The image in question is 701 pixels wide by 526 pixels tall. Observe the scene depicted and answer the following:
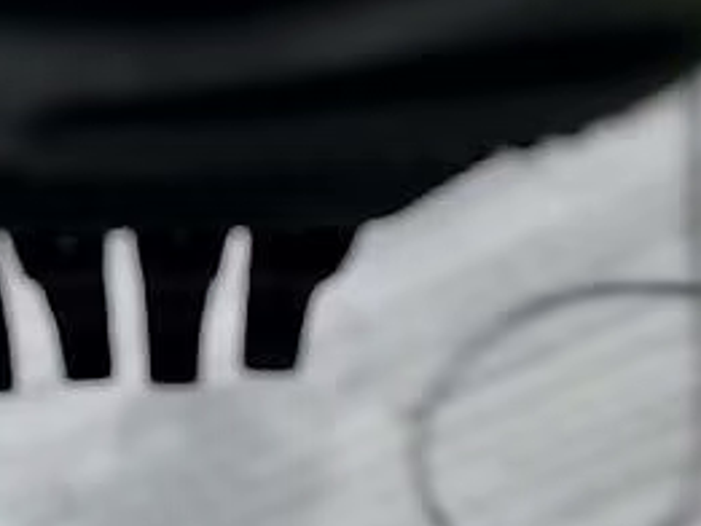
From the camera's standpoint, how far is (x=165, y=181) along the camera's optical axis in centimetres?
7.0

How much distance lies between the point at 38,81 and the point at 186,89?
0.010 metres

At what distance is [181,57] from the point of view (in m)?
0.055

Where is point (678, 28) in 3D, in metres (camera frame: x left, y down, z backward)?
(-0.022, -0.016, -0.068)

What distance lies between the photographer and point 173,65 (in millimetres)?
56

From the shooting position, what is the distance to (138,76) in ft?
0.183

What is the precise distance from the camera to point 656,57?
69mm

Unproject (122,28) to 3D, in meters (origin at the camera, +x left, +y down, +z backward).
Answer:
(0.015, -0.015, -0.052)

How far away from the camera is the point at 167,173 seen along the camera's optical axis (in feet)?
0.222

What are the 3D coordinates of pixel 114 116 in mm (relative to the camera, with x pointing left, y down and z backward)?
(17, -11, -58)

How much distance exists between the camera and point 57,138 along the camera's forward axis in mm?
59

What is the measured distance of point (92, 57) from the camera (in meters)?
0.054

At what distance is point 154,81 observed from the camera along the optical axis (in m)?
0.056
